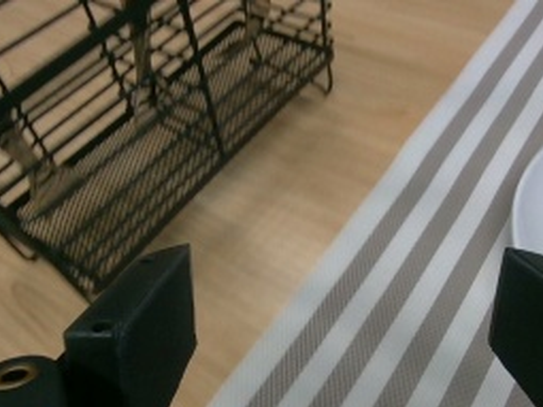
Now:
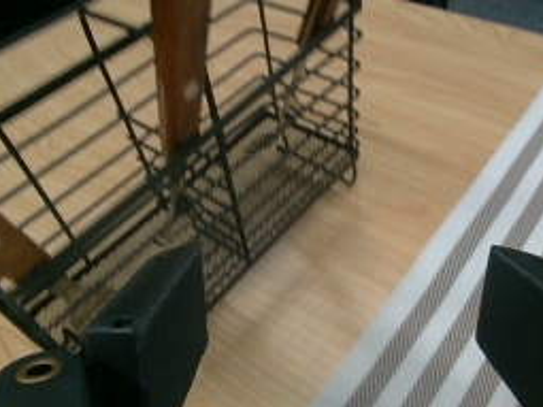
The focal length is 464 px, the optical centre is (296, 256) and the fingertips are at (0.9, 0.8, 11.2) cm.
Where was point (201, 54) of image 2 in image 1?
out of view
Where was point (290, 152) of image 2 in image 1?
[262, 63]
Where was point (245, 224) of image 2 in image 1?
[221, 131]
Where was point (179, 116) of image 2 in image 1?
out of view
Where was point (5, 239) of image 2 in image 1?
out of view
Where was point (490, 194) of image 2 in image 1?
[470, 95]
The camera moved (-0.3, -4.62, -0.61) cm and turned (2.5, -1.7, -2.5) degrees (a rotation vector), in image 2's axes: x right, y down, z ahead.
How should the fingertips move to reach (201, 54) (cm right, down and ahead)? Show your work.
In image 1: out of view, so can't triangulate
Estimated depth ≈ 13.6 cm
Right of the camera = (x - centre x) × depth / focal length = (201 - 296) × 13.6 / 464 = -2.8 cm
Down from the camera = (y - centre y) × depth / focal length = (54 - 256) × 13.6 / 464 = -5.9 cm
From the fingertips = (right, down, depth) - fingertips = (-2.8, -5.9, 13.6) - (0.9, 0.8, 11.2) = (-3.7, -6.7, 2.4) cm
Between the fingers? no
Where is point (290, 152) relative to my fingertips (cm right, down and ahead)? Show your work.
In image 1: (262, 63)
Lens distortion: small
Without the rotation = (262, 63) rotated by (-2.5, 1.7, 2.5) degrees = (284, 86)
Shift in y = 86 - 152 = -66 px
Pixels from centre = 86 - 256 = -170 px
Depth = (focal length × move down - pixels from centre × move ahead) / shift = (464 × (-4.62) - (-170) × (-0.61)) / (-66) = (-2143.68 - 103.7) / (-66) = -2247.38 / (-66) = 34.1 cm
Right of the camera = (x - centre x) × depth / focal length = (290 - 296) × 34.1 / 464 = -0.4 cm
Down from the camera = (y - centre y) × depth / focal length = (152 - 256) × 34.1 / 464 = -7.6 cm
From the fingertips = (right, down, depth) - fingertips = (-0.4, -7.6, 34.1) - (0.9, 0.8, 11.2) = (-1.3, -8.4, 22.9) cm
Between the fingers? no
